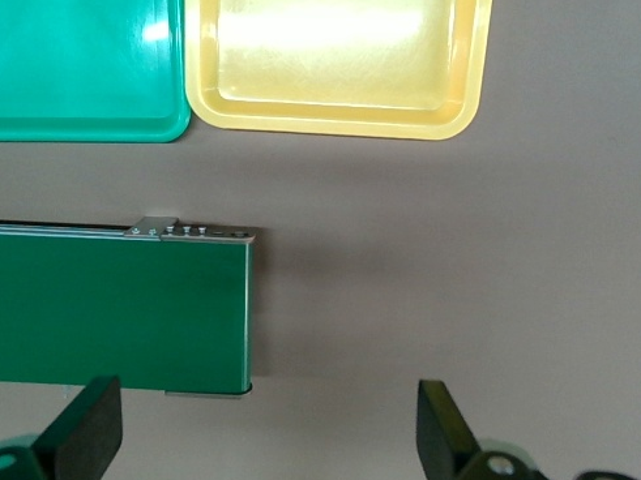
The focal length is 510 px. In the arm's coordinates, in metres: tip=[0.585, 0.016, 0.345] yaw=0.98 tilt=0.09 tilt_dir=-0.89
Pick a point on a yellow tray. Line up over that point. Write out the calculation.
Yellow tray: pixel (337, 9)
Where the gripper would land: (302, 197)
Gap right in the image ≈ 0.033 m
Gap up in the image ≈ 0.176 m
Image right, in the arm's axes = (cos(yaw), sin(yaw)) = (cos(0.98), sin(0.98)) = (0.557, 0.830)
Image up, in the arm's axes = (-sin(yaw), cos(yaw)) = (-0.830, 0.557)
Move = gap right · image right + gap up · image up = 0.033 · (0.557, 0.830) + 0.176 · (-0.830, 0.557) = (-0.128, 0.125) m
Goal = tip + move = (0.585, 0.016) + (-0.128, 0.125) = (0.457, 0.141) m
Length of the move = √((-0.128)² + 0.125²) = 0.179 m
Already lined up (within 0.02 m)? 0.179 ≥ 0.02, so no
